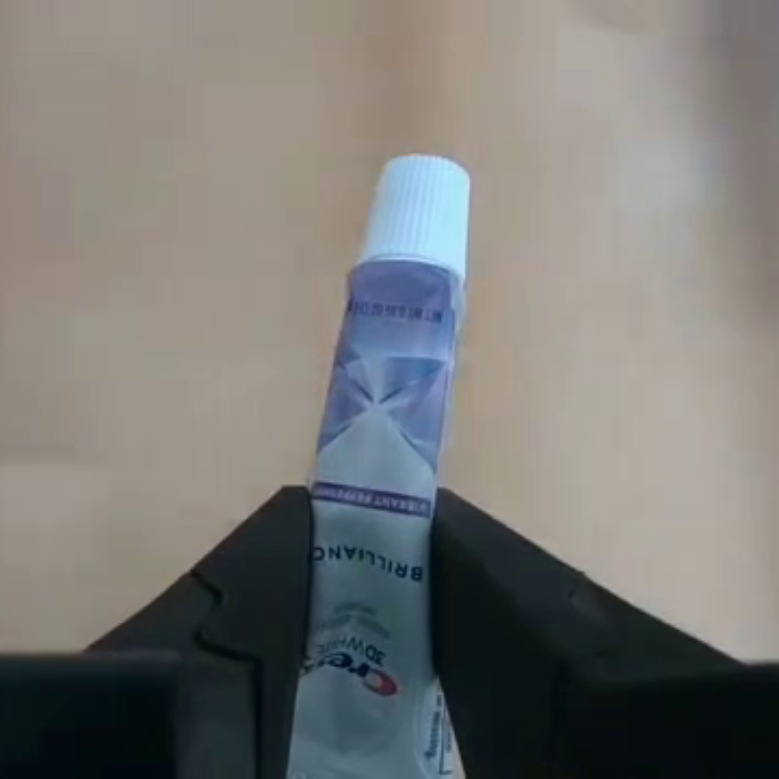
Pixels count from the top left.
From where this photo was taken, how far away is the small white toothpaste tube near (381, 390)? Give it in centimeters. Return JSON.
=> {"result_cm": 9.5}
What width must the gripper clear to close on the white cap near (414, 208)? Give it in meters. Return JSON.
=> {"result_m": 0.015}
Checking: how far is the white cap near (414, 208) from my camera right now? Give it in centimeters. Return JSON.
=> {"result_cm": 10.5}
